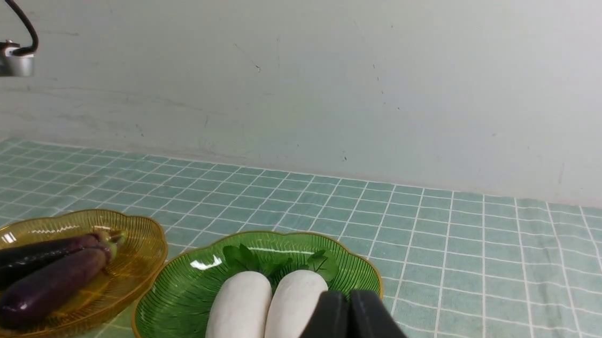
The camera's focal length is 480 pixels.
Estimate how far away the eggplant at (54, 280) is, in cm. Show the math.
Physical size ≈ 4.4 cm
Opposite edges: (46, 266), (67, 301)
Size in pixels = √((67 − 46)² + (301 − 266)²) = 41 px
Distance from the camera = focal length × physical size / size in pixels = 480 × 4.4 / 41 = 51.5 cm
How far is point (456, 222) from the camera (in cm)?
72.0
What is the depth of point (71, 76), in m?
0.877
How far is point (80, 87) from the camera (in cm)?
89.0
